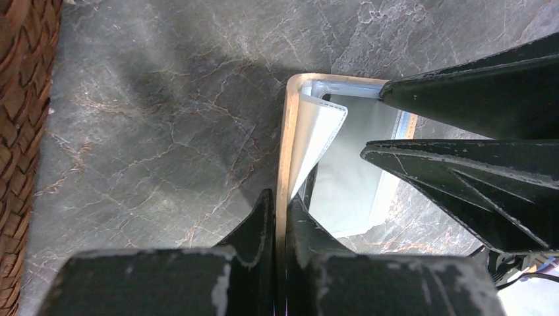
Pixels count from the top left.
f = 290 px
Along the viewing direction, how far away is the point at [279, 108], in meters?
around 0.148 m
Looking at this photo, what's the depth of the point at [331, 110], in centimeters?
around 10.4 cm
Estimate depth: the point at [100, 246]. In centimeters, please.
around 13.7 cm
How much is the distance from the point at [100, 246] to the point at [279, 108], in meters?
around 0.112 m
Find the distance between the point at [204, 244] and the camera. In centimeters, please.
around 16.4 cm
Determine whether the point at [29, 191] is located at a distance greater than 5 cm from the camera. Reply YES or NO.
YES
